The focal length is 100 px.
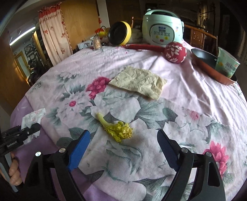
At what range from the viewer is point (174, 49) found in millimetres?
231

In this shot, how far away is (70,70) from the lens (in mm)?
302

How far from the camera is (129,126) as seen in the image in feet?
0.472

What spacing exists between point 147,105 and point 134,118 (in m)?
0.036

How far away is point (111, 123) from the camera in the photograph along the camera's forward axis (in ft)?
0.497

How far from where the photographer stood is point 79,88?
0.223m

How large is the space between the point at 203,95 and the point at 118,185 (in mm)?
237

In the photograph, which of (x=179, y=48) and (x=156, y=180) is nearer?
(x=156, y=180)

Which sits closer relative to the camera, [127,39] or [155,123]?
[155,123]

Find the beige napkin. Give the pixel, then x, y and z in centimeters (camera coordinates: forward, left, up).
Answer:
[139, 82], at (19.8, -3.2, 5.0)

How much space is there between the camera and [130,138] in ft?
0.431

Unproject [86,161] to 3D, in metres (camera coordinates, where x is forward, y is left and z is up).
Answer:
(0.109, 0.053, -0.079)

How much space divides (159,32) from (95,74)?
1.070 feet

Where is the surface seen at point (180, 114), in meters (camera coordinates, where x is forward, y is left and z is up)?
(0.147, -0.100, -0.016)

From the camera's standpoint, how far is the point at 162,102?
0.167m

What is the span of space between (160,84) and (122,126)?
12.0 cm

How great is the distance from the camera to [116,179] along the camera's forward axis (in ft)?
0.309

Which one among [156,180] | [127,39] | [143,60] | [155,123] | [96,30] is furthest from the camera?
[96,30]
